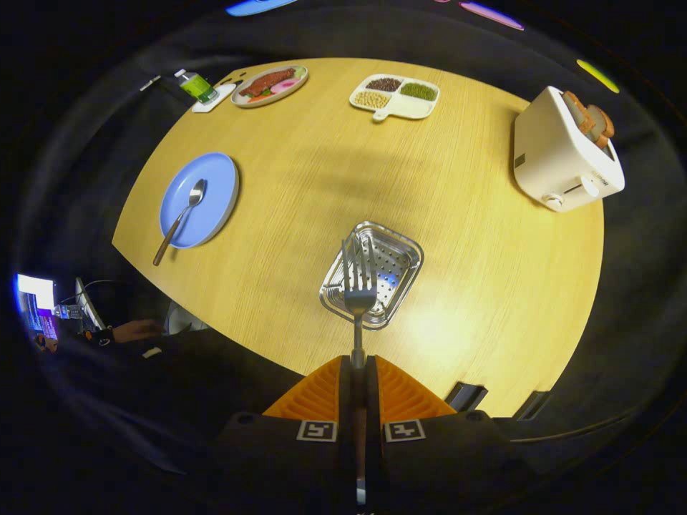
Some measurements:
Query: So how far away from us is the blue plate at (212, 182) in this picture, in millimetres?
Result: 386
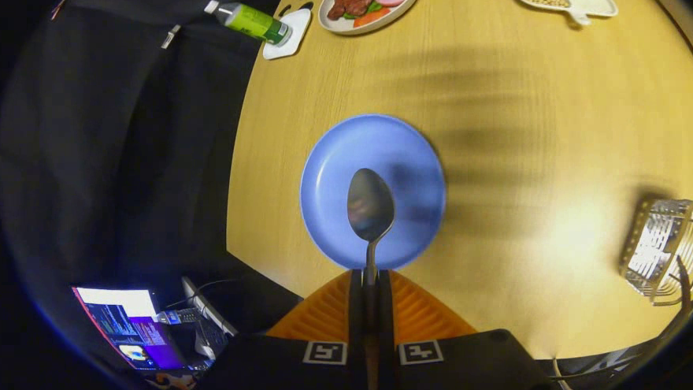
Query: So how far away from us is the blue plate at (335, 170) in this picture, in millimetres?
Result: 352
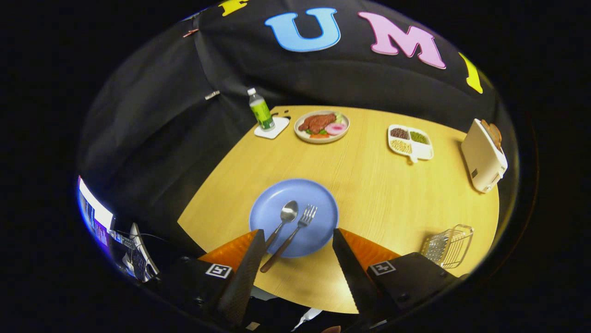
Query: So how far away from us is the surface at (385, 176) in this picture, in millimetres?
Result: 347
